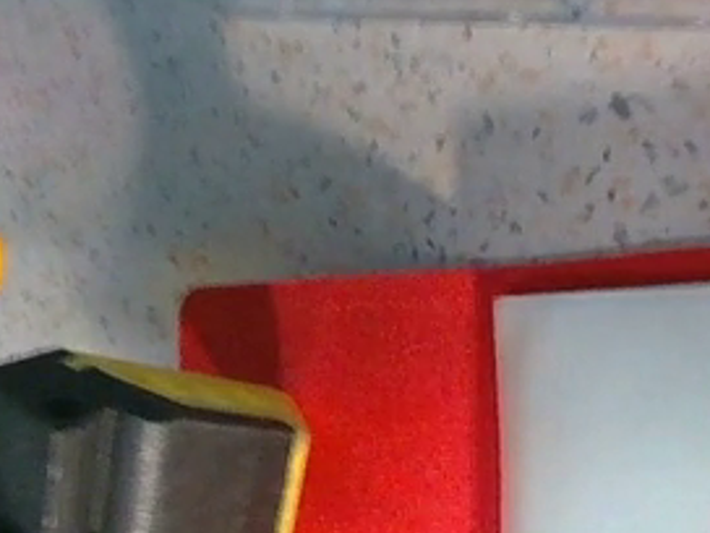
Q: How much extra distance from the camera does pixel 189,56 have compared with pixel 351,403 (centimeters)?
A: 4.9
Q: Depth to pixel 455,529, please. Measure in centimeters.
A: 18.5
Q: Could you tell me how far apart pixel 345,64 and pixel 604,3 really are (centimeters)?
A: 5.9
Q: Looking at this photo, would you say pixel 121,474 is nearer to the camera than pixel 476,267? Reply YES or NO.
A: YES
